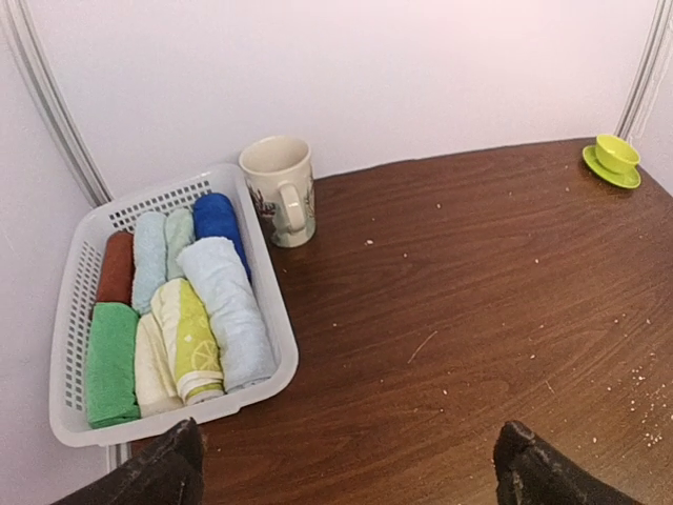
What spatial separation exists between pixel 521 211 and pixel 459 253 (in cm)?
16.1

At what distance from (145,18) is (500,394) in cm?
63.8

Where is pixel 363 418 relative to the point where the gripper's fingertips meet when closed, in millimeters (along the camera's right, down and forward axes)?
(18, 110, 255)

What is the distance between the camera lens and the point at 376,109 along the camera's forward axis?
21.63 inches

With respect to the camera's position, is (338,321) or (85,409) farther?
(338,321)

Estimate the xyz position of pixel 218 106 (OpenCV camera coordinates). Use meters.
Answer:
(-0.189, -0.232, 0.468)

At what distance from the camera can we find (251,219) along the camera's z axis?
1.305ft

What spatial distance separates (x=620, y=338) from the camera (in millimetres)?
380

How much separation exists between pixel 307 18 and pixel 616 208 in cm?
64.1

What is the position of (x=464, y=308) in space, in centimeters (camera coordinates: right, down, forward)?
(15.1, 5.8, 43.0)

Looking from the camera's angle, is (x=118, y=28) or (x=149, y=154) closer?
(x=118, y=28)

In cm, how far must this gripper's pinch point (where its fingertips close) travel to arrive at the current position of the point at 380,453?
27.2

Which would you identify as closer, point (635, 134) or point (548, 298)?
point (548, 298)

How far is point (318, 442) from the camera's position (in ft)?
1.093

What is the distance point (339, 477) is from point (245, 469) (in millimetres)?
97

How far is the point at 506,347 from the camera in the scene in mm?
391

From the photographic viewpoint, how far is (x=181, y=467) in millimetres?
79

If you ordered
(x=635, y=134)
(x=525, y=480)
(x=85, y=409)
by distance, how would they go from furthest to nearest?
(x=635, y=134)
(x=85, y=409)
(x=525, y=480)

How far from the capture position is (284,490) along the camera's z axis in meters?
0.300

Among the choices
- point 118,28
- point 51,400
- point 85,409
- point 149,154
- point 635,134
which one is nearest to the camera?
point 51,400

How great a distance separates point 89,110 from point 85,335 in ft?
1.056

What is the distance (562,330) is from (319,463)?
0.339 meters

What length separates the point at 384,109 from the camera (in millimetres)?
553

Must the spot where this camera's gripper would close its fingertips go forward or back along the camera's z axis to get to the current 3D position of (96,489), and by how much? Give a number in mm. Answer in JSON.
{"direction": "back", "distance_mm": 42}

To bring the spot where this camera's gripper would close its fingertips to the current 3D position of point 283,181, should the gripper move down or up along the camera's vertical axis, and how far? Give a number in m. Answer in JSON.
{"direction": "up", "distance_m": 0.149}

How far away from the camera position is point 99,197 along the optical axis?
48.4cm

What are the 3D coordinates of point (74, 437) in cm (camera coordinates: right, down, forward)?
(-24.7, 15.8, 23.0)
